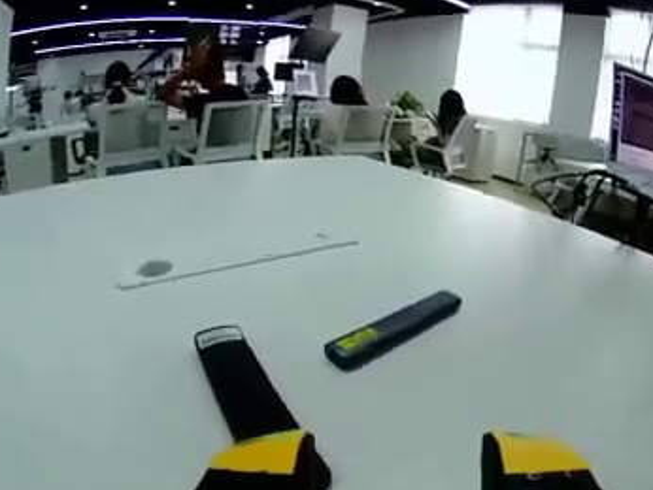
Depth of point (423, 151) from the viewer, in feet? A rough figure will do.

Approx. 10 ft

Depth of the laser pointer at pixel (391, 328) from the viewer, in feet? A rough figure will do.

Approx. 1 ft

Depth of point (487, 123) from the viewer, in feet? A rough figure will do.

Approx. 15 ft

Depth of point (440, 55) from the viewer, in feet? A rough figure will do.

Approx. 16 ft

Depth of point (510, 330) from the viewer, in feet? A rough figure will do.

Approx. 1 ft

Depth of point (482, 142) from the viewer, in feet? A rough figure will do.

Approx. 14 ft

